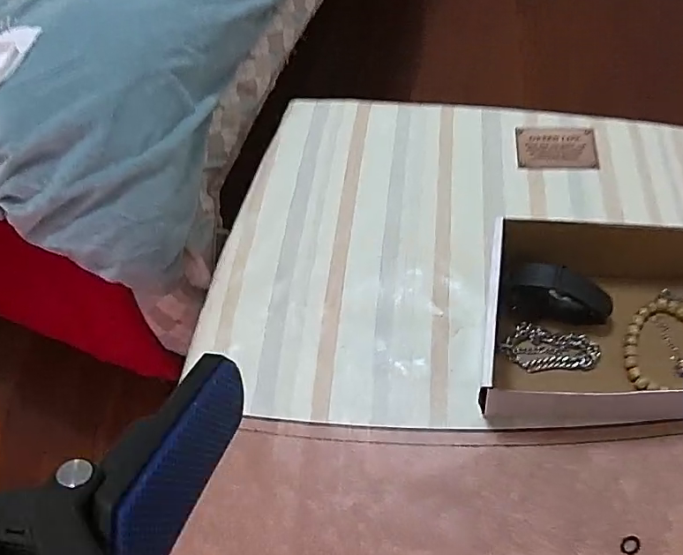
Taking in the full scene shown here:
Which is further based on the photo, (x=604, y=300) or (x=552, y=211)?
(x=552, y=211)

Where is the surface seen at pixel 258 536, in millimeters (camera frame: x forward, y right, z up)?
(345, -65, -180)

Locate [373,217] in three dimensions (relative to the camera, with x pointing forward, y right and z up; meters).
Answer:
(0.454, 0.027, 0.050)

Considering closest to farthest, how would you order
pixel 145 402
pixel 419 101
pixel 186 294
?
pixel 186 294 < pixel 145 402 < pixel 419 101

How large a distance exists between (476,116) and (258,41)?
0.963ft

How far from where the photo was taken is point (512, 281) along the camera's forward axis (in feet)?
1.163

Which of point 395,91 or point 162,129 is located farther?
point 395,91

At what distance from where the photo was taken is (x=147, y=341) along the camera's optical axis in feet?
2.037

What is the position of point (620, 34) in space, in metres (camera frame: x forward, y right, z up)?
(1.147, 0.699, 0.616)

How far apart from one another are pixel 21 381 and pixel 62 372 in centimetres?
11.8

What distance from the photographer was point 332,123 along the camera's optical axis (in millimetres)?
519

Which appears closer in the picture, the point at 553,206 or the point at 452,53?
the point at 553,206

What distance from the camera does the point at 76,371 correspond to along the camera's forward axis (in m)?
0.961

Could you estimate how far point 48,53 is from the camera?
1.359ft

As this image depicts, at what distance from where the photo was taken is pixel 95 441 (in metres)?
0.887

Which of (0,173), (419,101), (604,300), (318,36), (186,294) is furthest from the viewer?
(318,36)

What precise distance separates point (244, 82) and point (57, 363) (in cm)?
72.1

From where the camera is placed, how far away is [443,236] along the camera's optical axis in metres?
0.432

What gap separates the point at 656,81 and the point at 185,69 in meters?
1.094

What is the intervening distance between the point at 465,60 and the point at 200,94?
88.4cm

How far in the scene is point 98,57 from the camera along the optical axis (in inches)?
16.47

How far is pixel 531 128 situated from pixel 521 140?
0.020 metres

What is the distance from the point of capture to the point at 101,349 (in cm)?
71.1
